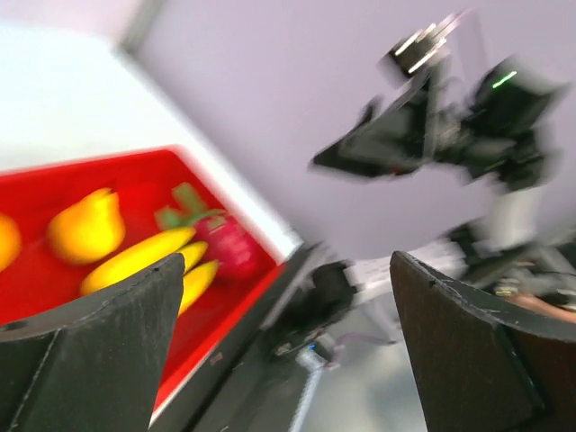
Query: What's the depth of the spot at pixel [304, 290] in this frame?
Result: 0.684 m
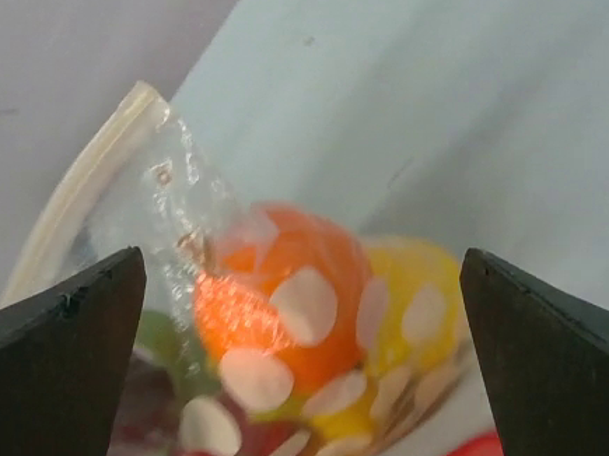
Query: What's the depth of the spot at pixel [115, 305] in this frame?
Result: 0.128 m
